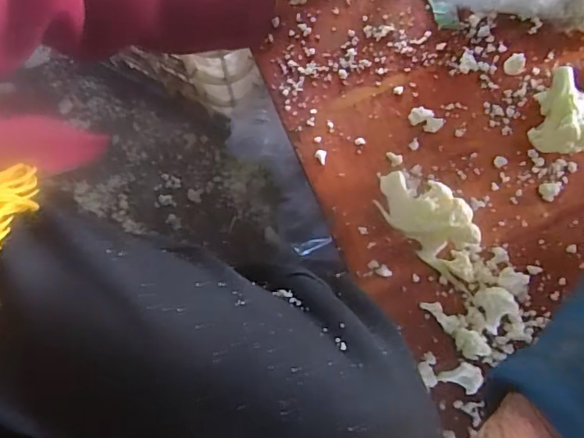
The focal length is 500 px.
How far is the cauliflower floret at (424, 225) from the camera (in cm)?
29.8
